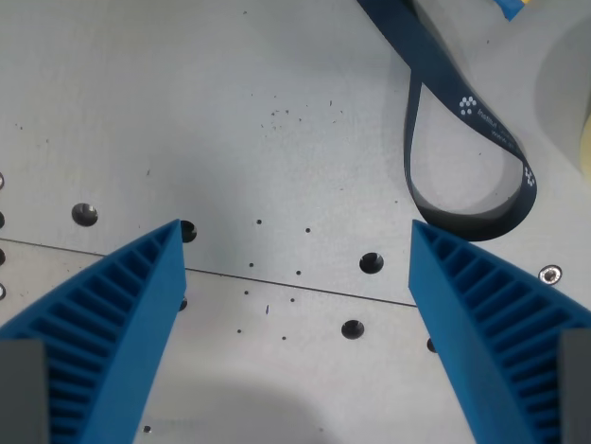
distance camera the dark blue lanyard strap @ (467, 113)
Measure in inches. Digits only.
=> 14.7
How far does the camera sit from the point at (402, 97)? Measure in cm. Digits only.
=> 38.1
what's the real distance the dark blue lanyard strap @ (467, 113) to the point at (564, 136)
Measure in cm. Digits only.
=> 7.6
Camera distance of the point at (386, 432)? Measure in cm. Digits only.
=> 50.5
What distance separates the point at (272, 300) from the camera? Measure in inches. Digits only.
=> 17.6
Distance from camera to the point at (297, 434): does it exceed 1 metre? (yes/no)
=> no
